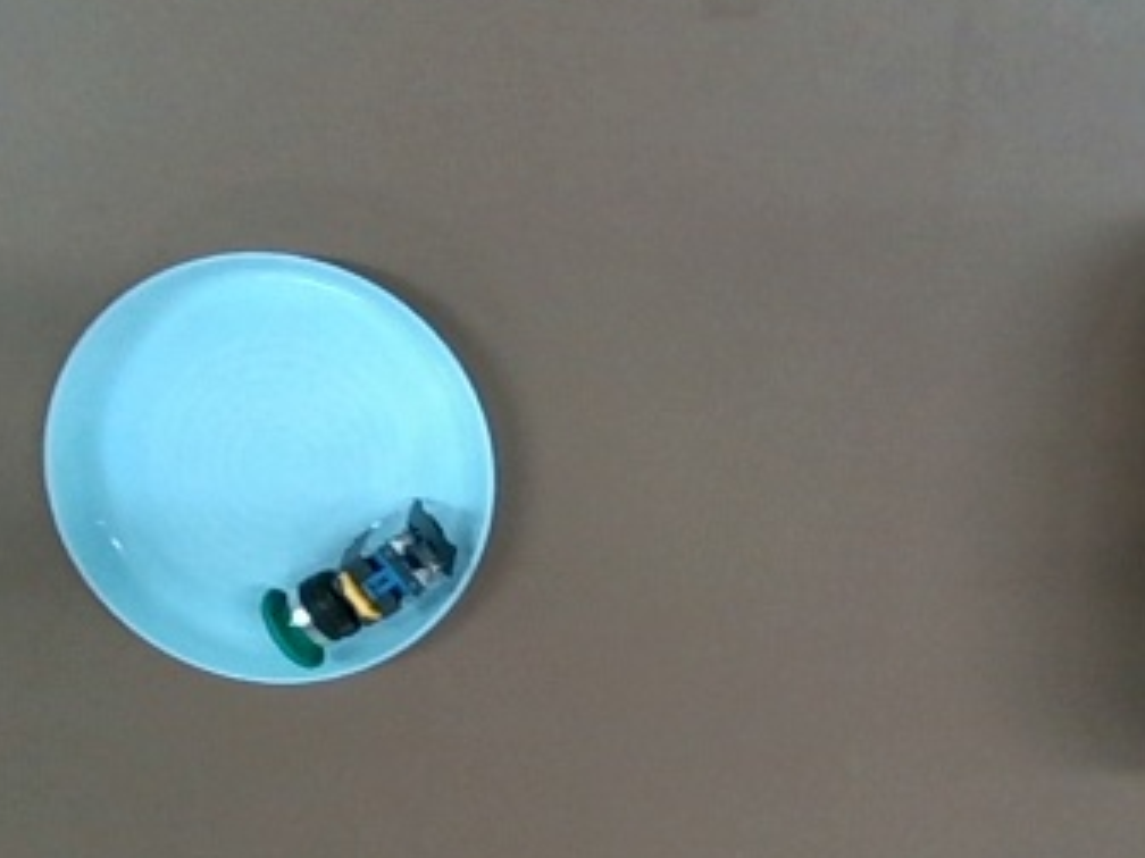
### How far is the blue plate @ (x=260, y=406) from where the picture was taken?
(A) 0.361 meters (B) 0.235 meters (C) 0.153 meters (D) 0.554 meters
D

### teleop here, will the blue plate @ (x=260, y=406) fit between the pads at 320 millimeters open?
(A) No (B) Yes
B

